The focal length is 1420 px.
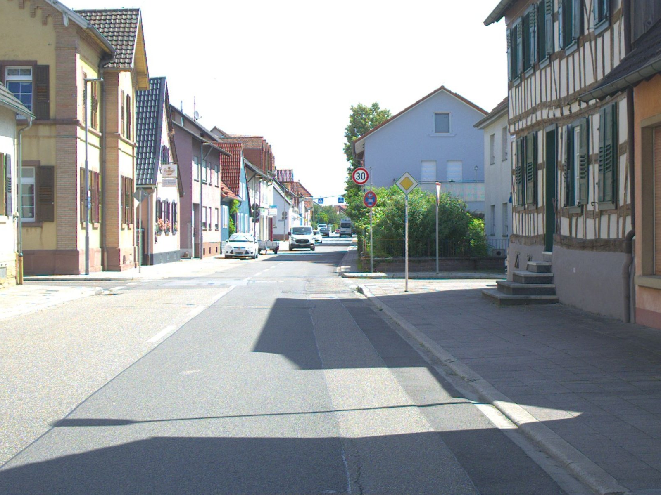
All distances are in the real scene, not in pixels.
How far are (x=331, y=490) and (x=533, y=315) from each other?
15.5 m

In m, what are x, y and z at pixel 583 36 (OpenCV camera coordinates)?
(4.46, -3.69, 24.93)

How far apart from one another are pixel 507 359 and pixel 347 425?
566 centimetres

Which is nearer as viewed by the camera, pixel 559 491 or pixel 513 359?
pixel 559 491

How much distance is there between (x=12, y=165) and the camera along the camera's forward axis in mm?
34667

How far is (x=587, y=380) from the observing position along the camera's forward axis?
45.2ft

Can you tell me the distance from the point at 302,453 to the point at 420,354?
784 cm

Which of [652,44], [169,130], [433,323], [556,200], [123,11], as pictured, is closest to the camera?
[652,44]

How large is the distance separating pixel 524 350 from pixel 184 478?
9187mm

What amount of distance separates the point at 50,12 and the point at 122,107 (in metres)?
7.00

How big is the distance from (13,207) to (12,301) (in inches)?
244

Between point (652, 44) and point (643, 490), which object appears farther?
point (652, 44)

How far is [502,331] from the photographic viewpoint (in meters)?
20.1

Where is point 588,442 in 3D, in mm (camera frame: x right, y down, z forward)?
(1802, 1355, 9897)

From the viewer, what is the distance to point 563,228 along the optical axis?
91.9ft

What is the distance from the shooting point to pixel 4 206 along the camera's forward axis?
33005 millimetres

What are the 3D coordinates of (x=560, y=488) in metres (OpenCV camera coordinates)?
(1.34, 1.40, 8.28)

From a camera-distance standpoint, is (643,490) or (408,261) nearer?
(643,490)

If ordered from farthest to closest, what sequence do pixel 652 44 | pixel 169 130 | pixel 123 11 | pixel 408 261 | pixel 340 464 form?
pixel 169 130 → pixel 123 11 → pixel 408 261 → pixel 652 44 → pixel 340 464

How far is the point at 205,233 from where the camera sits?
78.1 metres

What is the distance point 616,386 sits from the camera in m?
13.2

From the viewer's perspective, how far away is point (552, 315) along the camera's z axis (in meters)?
23.1

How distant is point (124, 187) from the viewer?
173 feet
